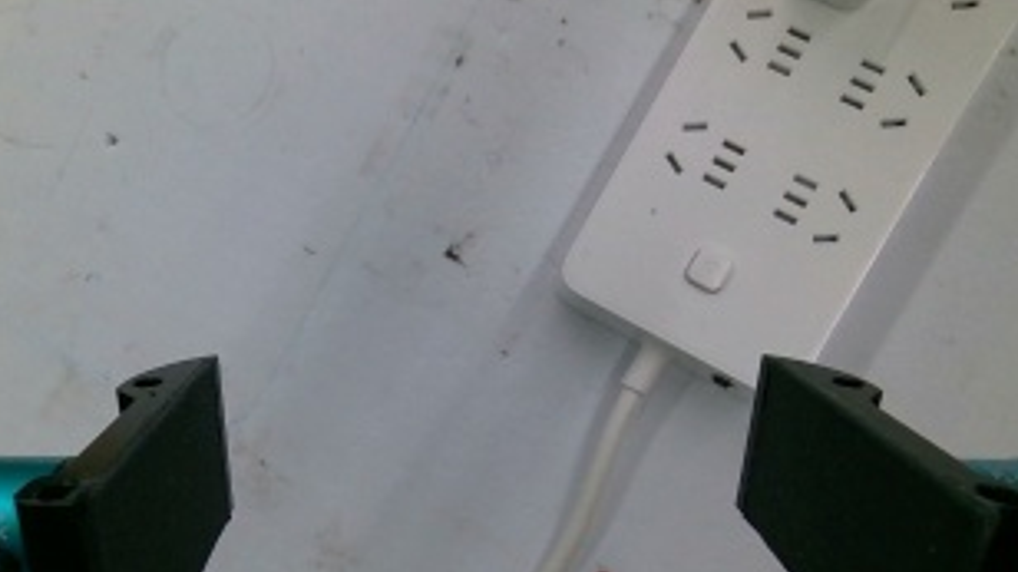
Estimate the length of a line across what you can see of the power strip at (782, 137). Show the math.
Physical size ≈ 8.5 cm
Endpoints: (673, 72), (903, 210)
Apparent size = √((903 - 673)² + (210 - 72)²) = 268 px
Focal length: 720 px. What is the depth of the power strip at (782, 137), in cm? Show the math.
Distance from the camera = focal length · physical size / apparent size = 720 · 8.5 / 268 = 22.8 cm
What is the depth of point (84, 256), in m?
0.302
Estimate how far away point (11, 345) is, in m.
0.306
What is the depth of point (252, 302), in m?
0.289
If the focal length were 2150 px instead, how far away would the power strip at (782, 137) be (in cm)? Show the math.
Distance from the camera = focal length · physical size / apparent size = 2150 · 8.5 / 268 = 68.2 cm
